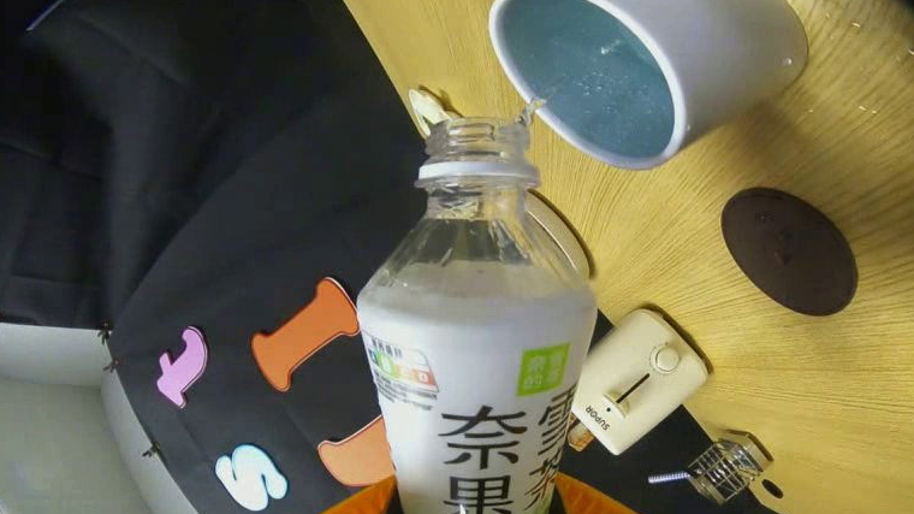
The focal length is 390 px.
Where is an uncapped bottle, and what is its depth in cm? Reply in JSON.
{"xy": [478, 371], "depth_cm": 7.9}
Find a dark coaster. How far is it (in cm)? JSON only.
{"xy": [789, 249], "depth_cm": 18.1}
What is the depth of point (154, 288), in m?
1.008
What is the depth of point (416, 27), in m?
0.346
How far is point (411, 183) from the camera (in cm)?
82.7
